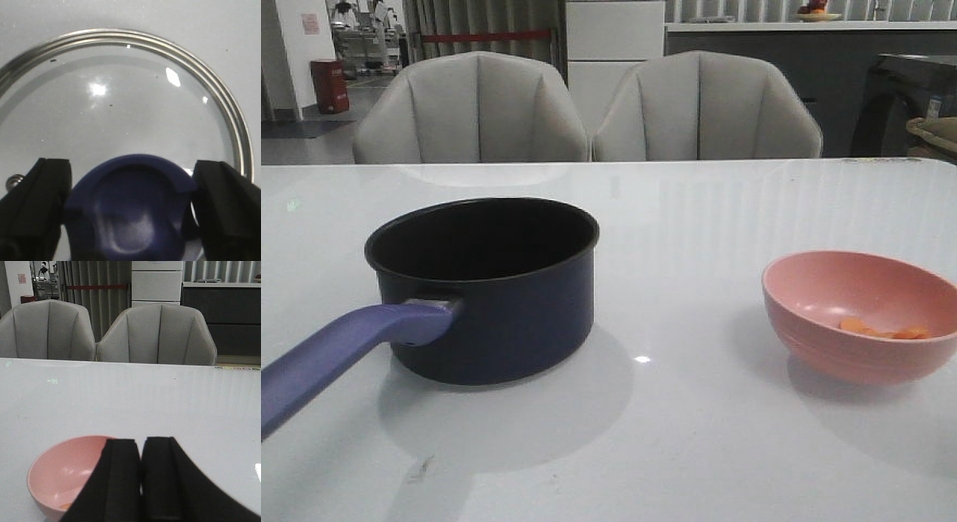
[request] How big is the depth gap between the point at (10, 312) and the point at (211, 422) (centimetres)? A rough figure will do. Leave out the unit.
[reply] 65
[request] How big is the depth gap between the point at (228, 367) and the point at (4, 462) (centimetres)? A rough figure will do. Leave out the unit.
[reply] 43
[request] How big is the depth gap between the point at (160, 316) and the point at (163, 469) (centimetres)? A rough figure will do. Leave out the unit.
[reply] 106
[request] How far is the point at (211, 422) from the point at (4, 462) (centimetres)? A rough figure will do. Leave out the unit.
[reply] 38
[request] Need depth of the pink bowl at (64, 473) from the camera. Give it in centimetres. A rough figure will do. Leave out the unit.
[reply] 37
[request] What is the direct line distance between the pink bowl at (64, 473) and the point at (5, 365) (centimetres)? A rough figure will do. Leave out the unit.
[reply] 63
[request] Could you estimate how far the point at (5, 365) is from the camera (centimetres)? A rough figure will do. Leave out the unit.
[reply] 87
